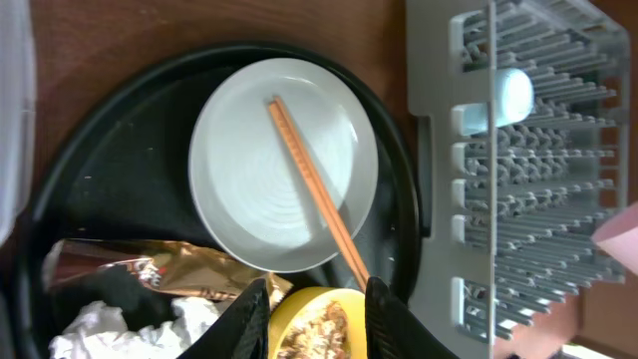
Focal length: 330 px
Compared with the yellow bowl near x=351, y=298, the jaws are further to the left in the image.
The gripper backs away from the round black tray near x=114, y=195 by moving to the right.
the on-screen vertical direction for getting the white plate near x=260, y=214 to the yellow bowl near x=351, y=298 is down
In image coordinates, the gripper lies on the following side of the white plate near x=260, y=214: right.
